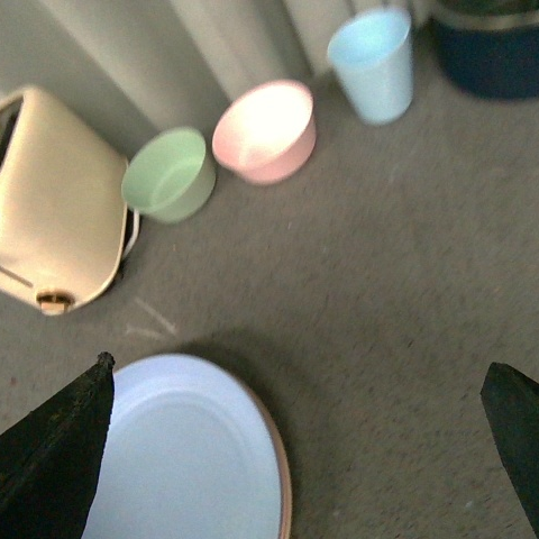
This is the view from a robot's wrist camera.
Sideways and up-down adjustment to point the claw at the light blue plate at (190, 465)?

6.1 cm left, 24.0 cm down

Are the gripper fingertips closer than 77 cm to the toaster at (43, 235)?

yes

How far in front of the end effector tip, along its axis, is the light blue plate at (190, 465)?

15.6 cm

